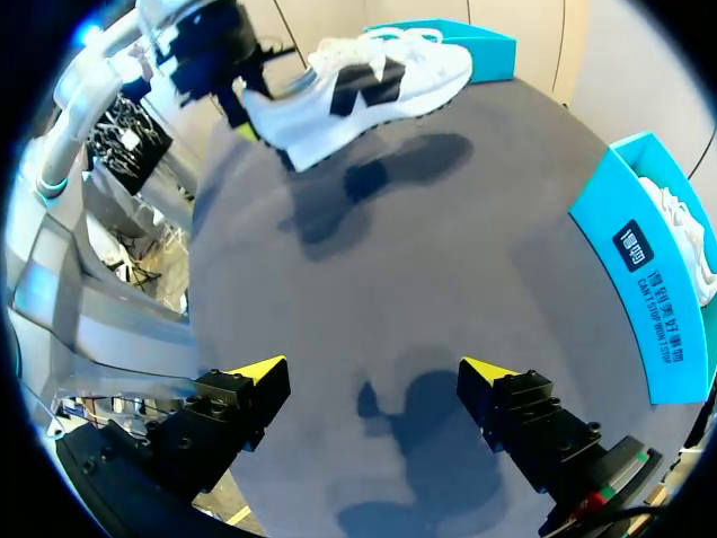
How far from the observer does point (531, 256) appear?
24.2 cm

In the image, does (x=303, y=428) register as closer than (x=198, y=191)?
Yes

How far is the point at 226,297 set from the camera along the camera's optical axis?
342 mm

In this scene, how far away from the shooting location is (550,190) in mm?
265

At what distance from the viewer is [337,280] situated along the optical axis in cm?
30.0

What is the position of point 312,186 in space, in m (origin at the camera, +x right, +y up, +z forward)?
(-0.078, 0.138, 0.378)

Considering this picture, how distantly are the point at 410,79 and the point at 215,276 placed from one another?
0.412m

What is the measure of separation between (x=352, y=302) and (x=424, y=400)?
0.142 metres

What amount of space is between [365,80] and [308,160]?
11.1cm

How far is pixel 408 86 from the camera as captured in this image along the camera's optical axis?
0.192 metres

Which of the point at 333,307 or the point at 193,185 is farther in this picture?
the point at 193,185

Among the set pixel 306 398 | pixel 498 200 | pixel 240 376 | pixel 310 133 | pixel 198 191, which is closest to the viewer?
pixel 240 376

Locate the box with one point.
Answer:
(657, 285)

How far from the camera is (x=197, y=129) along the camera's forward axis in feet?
4.790

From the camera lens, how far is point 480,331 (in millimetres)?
231

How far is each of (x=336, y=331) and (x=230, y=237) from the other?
0.274 metres

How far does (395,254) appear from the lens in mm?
293

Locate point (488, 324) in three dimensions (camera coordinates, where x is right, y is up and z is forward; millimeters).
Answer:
(145, -61, 231)
